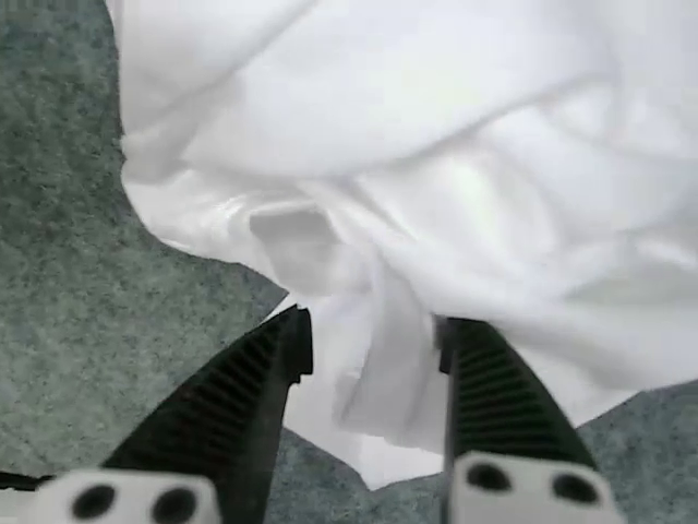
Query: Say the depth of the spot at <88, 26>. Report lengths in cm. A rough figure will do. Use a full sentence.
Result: The depth of the spot at <88, 26> is 13 centimeters.
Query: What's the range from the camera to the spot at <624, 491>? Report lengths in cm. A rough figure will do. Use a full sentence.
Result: The spot at <624, 491> has a depth from the camera of 21 centimeters.
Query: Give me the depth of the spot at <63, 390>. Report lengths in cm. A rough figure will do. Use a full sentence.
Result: The distance between the lens and the spot at <63, 390> is 20 centimeters.
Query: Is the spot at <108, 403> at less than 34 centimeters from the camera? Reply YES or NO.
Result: YES
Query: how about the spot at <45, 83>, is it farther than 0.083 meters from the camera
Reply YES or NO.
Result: YES
